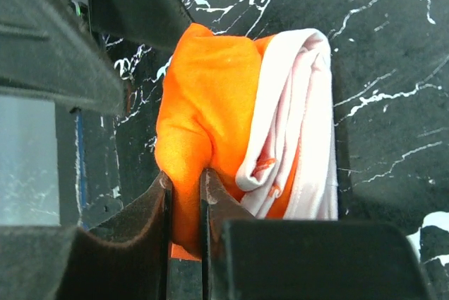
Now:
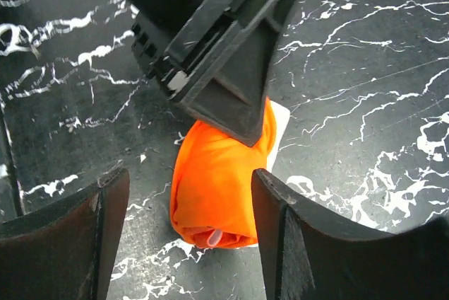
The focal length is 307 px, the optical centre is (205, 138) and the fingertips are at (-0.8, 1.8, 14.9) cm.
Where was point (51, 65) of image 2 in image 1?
[140, 88]
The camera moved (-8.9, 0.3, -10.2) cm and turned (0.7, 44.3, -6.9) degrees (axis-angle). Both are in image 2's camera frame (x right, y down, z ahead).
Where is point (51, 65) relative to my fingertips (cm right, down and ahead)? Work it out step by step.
Match in image 1: (140, 88)
Lens distortion: small
With the camera's turn undone = (140, 88) rotated by (-0.7, -44.3, 6.9) degrees = (-236, 22)
Shift in x = -236 − 51 = -287 px
Pixels from centre = -236 − 205 = -441 px
Depth = (focal length × move right − pixels from centre × move ahead) / shift = (307 × (-8.9) − (-441) × (-10.2)) / (-287) = (-2732.3 − 4498.2) / (-287) = -7230.5 / (-287) = 25.2 cm
Right of the camera ≈ -12.8 cm
Down from the camera ≈ -6.0 cm
Offset = (right, down, depth) − fingertips = (-12.8, -6.0, 25.2) − (-0.8, 1.8, 14.9) = (-12.0, -7.8, 10.3) cm
Would closing now pinch that exact spot? no
